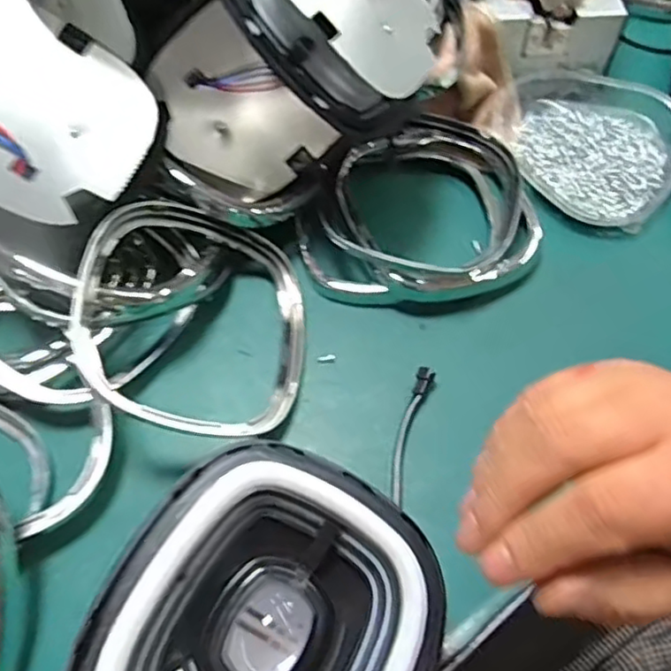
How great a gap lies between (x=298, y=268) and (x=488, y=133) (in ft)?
0.61

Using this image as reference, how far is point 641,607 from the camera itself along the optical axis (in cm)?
20.3

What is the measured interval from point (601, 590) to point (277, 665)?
0.15 meters

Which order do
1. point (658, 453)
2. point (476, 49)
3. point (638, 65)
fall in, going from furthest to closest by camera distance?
point (638, 65) > point (476, 49) > point (658, 453)

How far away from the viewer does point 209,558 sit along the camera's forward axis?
0.29 m

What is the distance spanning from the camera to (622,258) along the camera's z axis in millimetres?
482

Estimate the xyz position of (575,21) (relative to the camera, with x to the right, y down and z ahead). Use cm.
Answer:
(18.9, -24.7, 49.8)

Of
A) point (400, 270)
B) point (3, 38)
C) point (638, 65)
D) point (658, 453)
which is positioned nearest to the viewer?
point (658, 453)

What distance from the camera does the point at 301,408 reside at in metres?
0.42

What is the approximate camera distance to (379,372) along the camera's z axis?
434mm

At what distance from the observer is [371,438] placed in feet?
1.36

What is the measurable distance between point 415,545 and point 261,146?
11.14 inches

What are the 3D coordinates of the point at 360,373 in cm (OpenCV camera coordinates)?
(1.7, 2.5, 43.3)

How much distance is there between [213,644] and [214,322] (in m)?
0.23

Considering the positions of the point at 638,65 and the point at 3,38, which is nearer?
the point at 3,38

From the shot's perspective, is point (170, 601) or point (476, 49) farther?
point (476, 49)

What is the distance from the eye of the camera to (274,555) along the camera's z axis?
29.8cm

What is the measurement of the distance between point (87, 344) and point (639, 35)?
1.882ft

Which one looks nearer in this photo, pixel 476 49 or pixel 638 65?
pixel 476 49

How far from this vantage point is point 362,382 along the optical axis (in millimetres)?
430

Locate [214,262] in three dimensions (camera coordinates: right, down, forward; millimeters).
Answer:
(-86, -53, 466)

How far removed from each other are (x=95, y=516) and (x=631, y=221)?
1.381 feet

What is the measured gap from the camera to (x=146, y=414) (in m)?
0.37
